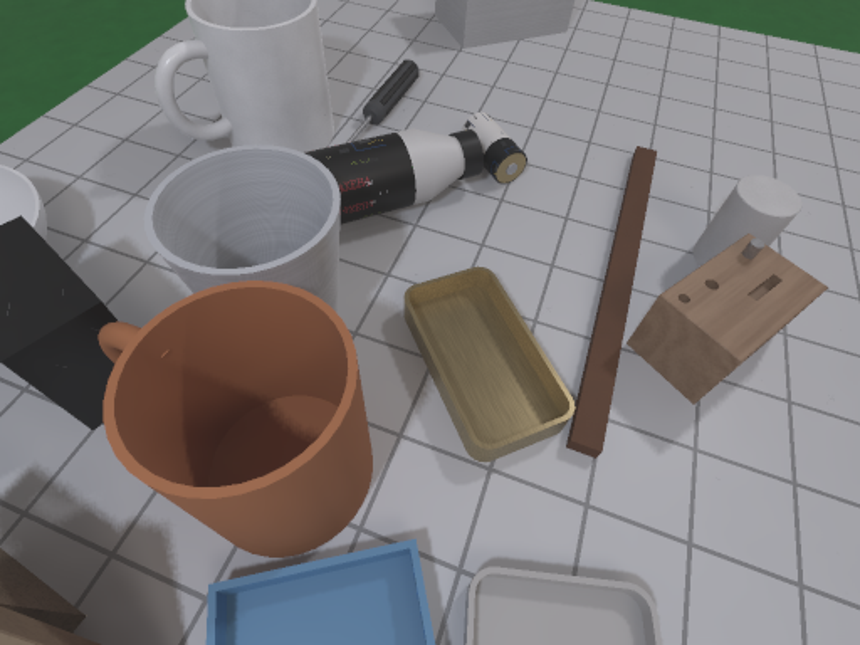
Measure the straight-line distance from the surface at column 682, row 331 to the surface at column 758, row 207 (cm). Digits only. 9
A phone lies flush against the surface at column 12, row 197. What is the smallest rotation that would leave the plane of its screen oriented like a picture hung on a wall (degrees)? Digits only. 31
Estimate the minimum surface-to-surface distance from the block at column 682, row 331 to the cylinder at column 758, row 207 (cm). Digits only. 1
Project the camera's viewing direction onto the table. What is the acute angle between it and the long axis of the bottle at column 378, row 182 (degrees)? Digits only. 63
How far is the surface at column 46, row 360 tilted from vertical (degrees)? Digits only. 0
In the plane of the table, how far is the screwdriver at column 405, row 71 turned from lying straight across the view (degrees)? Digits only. 68
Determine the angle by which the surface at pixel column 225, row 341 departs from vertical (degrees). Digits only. 0
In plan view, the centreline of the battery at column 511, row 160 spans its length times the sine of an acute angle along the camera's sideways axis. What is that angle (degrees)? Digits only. 29
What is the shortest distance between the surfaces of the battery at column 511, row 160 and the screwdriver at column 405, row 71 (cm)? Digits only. 6
